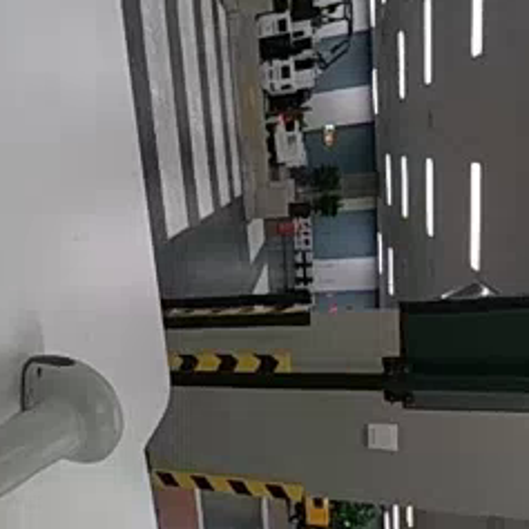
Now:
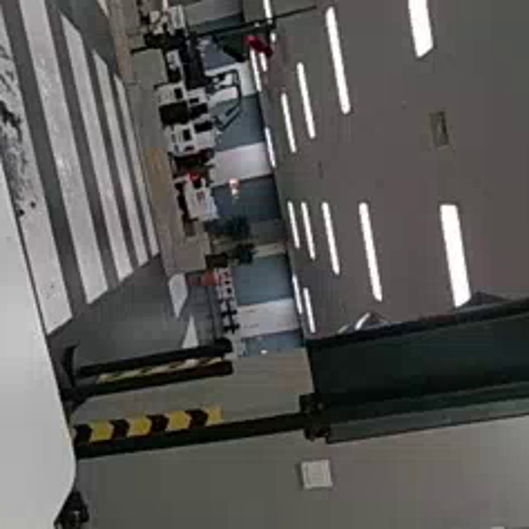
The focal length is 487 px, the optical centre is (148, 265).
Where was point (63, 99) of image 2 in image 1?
[164, 22]
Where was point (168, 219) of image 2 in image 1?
[255, 159]
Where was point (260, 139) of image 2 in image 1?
[365, 82]
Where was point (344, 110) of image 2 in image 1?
[474, 53]
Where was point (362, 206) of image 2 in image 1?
[474, 166]
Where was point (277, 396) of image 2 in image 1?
[357, 354]
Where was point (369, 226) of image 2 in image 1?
[478, 189]
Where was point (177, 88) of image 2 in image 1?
[281, 18]
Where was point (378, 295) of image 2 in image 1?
[475, 264]
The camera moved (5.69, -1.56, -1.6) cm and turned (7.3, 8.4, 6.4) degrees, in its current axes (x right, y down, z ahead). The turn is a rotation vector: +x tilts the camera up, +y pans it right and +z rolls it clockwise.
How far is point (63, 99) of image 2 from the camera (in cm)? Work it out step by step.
Match in image 1: (164, 22)
Lens distortion: small
With the camera's turn undone = (164, 22) rotated by (-7.3, -8.4, -6.4) degrees = (71, 97)
Shift in x = 71 - 63 = 8 px, too small to triangulate
Depth by eye ≈ 348.9 cm
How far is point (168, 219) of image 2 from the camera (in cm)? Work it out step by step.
Match in image 1: (255, 159)
Lens distortion: small
With the camera's turn undone = (255, 159) rotated by (-7.3, -8.4, -6.4) degrees = (172, 217)
Shift in x = 172 - 168 = 4 px, too small to triangulate
Depth by eye ≈ 705.7 cm
